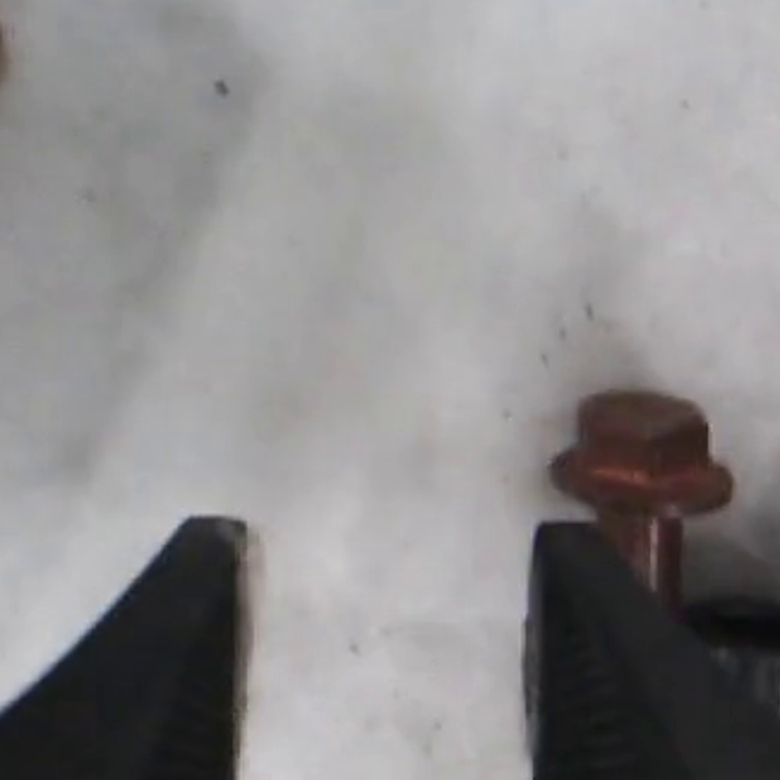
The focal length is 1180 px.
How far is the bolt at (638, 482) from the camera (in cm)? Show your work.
True size ≈ 1.7 cm
Opposite edges: (567, 446), (704, 515)
Size in the image = √((704 − 567)² + (515 − 446)²) = 153 px
Depth = focal length × true size ÷ size in the image = 1180 × 1.7 ÷ 153 = 13.1 cm
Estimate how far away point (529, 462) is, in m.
0.15
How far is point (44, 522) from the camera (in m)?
0.15
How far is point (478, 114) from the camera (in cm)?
14.2
